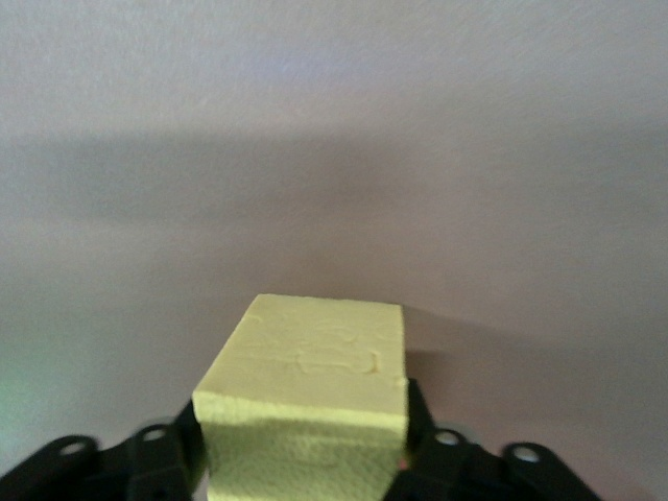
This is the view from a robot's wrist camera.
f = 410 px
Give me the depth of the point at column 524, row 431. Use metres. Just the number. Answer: 0.175
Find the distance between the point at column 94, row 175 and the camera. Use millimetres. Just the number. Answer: 153
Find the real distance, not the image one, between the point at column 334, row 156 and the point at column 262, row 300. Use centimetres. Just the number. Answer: 6.2
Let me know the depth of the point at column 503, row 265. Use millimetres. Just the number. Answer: 144
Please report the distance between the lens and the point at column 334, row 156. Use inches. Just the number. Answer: 5.4
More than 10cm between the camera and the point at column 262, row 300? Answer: Yes
